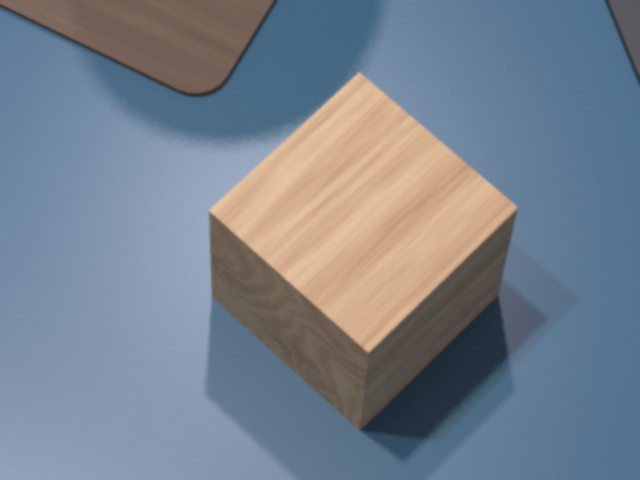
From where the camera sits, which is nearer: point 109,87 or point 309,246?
point 309,246

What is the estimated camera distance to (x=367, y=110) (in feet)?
2.215

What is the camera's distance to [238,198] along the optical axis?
26.12 inches

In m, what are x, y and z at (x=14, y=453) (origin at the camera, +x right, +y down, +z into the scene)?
(-0.082, 0.057, 0.693)

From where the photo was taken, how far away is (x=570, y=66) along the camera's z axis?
0.746 meters

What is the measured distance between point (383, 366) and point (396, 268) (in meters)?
0.029

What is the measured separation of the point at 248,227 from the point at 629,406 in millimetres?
122

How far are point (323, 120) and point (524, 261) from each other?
0.269ft

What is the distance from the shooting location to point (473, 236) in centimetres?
66.1

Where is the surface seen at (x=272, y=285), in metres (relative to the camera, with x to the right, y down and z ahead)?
(-0.012, 0.012, 0.666)

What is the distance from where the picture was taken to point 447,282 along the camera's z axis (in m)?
0.661

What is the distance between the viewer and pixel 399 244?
25.96 inches

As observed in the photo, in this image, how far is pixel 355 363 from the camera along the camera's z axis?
26.00 inches

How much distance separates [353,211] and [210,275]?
6.8 cm

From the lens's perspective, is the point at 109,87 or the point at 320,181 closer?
the point at 320,181

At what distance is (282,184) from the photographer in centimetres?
66.6

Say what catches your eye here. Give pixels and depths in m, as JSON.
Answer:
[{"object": "block", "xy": [359, 249], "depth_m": 0.658}]
